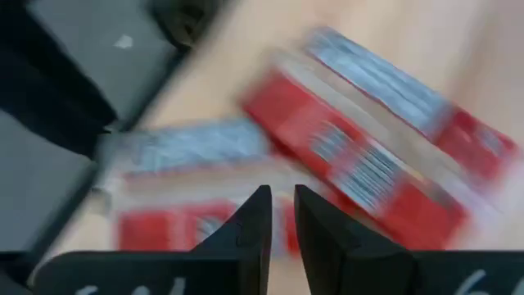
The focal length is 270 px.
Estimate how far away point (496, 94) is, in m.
0.18
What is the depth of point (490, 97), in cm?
18.3
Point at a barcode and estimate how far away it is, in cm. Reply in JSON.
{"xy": [364, 181], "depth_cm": 15.9}
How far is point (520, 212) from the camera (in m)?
0.16
